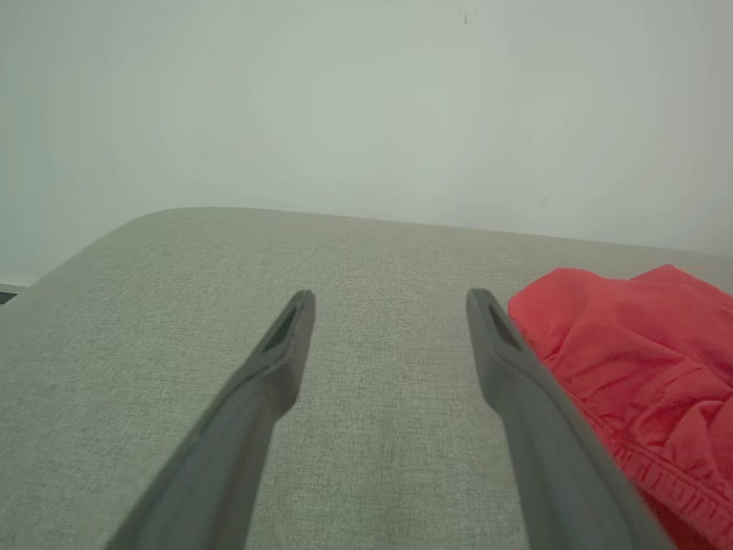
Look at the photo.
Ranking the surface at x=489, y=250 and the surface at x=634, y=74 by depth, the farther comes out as the surface at x=634, y=74.
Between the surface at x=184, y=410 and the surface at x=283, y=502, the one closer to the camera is the surface at x=283, y=502.
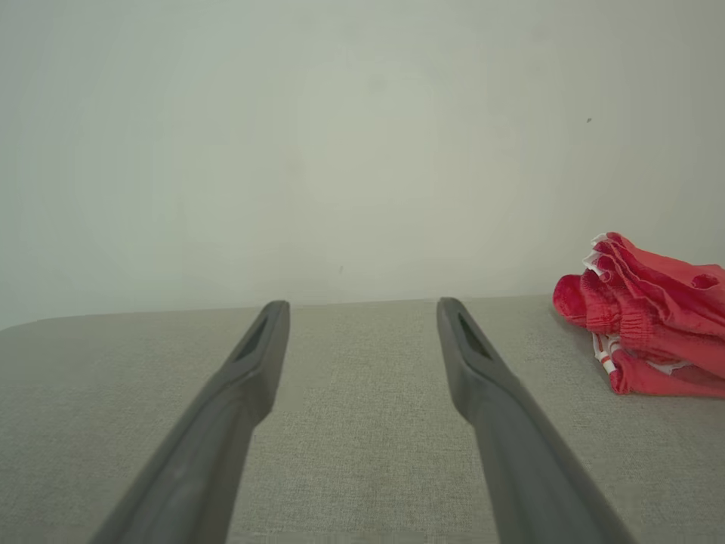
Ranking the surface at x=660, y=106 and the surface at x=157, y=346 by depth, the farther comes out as the surface at x=660, y=106.
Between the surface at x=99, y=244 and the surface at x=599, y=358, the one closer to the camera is the surface at x=599, y=358.
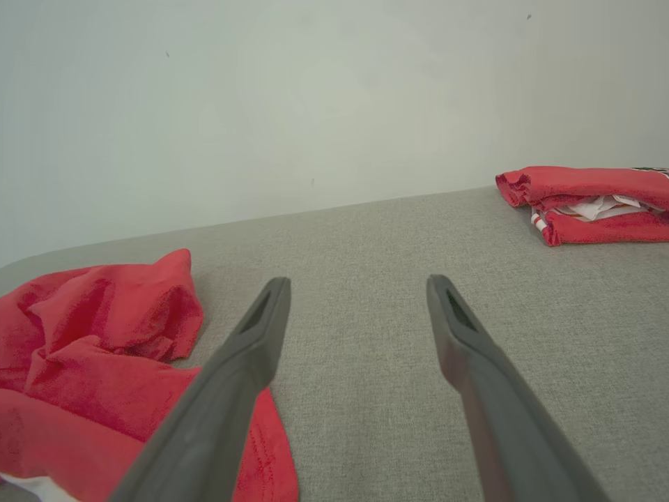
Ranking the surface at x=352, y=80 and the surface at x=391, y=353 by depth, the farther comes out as the surface at x=352, y=80.
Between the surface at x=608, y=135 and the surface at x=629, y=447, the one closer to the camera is the surface at x=629, y=447.
